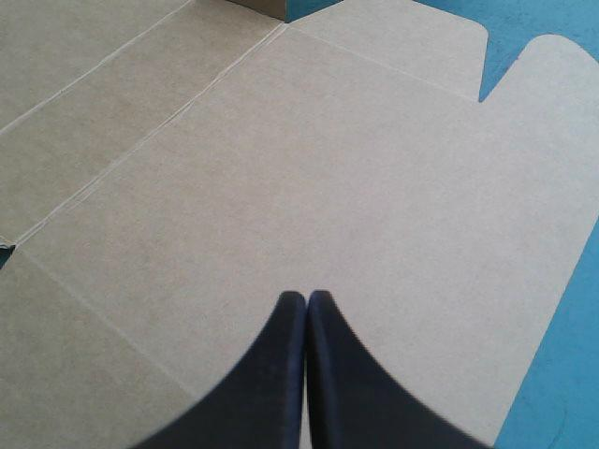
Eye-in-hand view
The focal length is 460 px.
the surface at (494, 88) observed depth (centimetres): 36.2
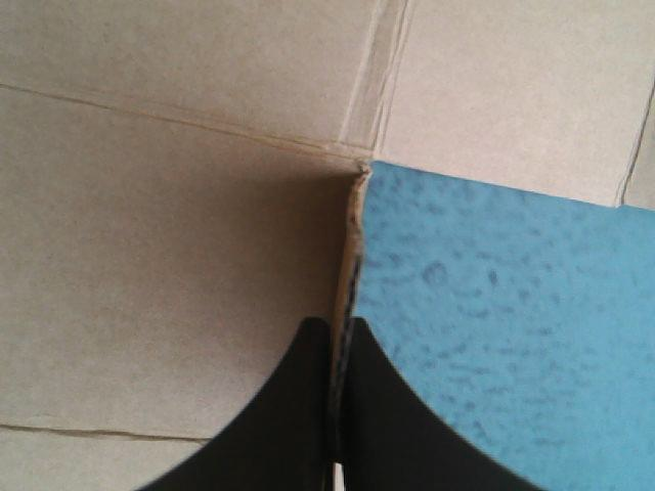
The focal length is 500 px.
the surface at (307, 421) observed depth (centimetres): 7.7
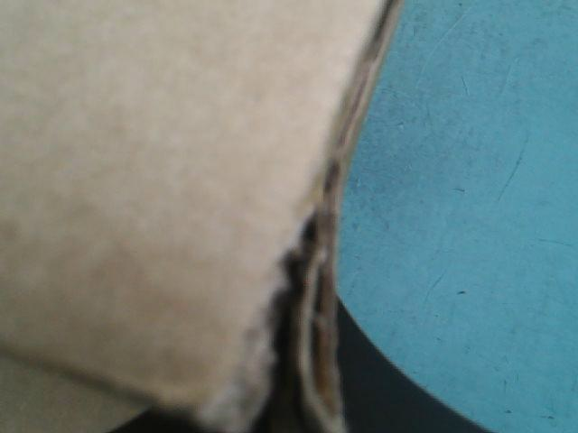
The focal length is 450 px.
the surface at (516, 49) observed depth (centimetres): 27.3
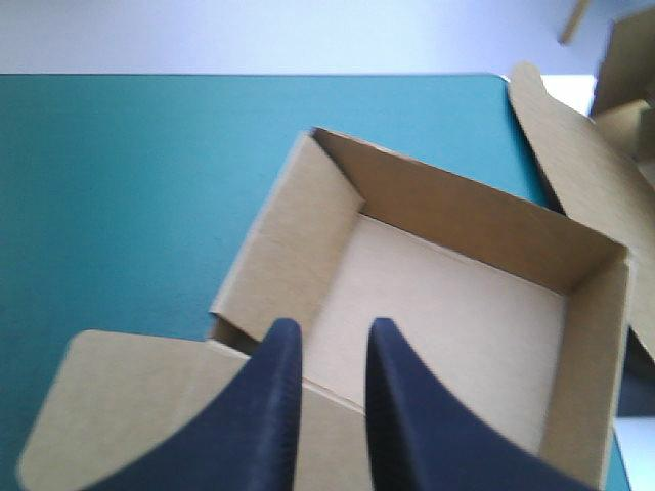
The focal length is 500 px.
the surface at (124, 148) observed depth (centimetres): 55.4
